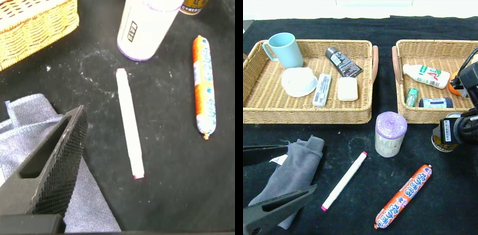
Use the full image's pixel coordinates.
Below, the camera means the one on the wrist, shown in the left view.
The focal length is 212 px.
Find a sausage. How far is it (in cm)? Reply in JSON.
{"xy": [204, 85], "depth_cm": 31.8}
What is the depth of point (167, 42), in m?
0.355
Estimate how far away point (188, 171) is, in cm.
29.3
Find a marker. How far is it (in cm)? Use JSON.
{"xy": [128, 124], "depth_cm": 28.1}
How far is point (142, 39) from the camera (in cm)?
28.4
